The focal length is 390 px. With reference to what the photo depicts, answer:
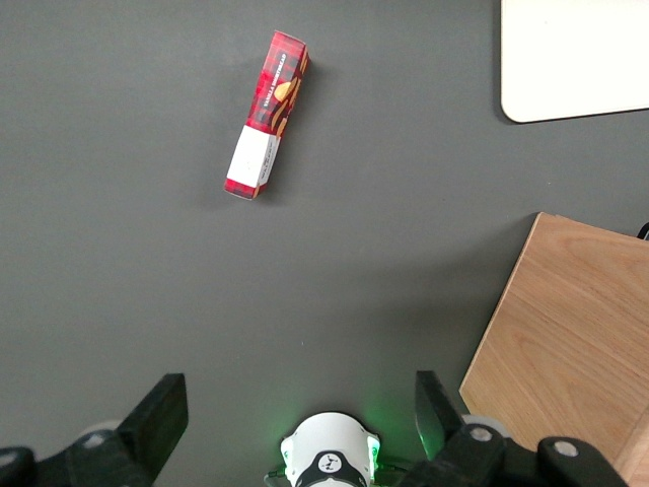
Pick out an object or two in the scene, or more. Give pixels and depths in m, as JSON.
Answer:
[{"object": "red cookie box", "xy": [267, 115], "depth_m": 0.509}, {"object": "tray", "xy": [568, 60], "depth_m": 0.577}]

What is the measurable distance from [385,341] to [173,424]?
1.953 feet

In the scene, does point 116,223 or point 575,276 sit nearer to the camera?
point 575,276

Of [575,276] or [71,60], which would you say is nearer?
[575,276]

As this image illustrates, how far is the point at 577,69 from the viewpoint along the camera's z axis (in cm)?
58.1

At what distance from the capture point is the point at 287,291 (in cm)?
67.6

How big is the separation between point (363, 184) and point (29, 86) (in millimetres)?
523

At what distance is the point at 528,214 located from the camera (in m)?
0.642

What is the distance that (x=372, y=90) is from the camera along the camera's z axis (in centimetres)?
59.2

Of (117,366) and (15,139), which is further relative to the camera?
(117,366)

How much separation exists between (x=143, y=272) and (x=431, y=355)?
0.525 metres

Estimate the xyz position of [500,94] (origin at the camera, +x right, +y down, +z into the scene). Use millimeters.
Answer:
(263, -234, 594)

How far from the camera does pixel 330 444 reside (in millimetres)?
673

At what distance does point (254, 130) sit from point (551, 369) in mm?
499

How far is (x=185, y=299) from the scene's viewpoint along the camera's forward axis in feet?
2.227

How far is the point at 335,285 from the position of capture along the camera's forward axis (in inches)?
26.51

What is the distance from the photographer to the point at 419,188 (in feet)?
2.069

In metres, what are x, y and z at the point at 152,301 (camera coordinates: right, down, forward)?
(-0.303, 0.092, 0.680)
